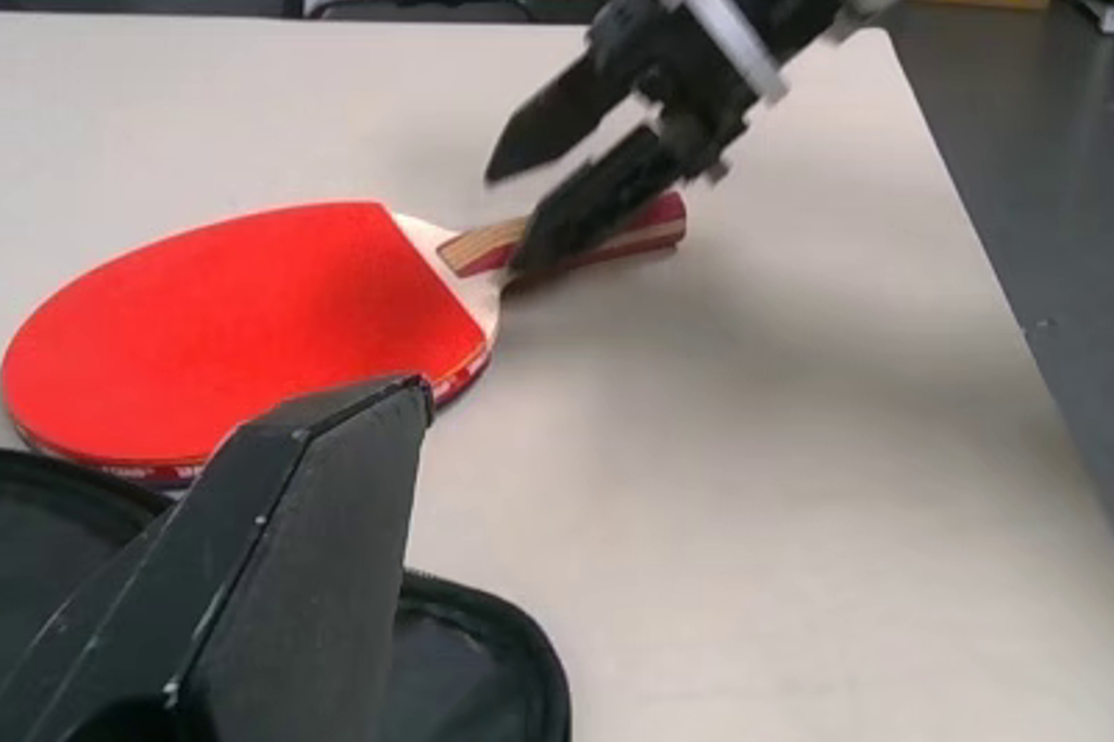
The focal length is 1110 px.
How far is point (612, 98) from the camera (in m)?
0.412
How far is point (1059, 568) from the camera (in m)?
0.319
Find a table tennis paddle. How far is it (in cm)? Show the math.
Location: (181, 340)
Edge pixels: (11, 413), (509, 255)
Size in pixels = sqrt((509 - 11)**2 + (413 - 255)**2) = 522 px
Physical size ~ 17.4 cm
Depth = focal length * physical size / size in pixels = 1110 * 17.4 / 522 = 37.0 cm
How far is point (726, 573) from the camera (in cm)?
31.4
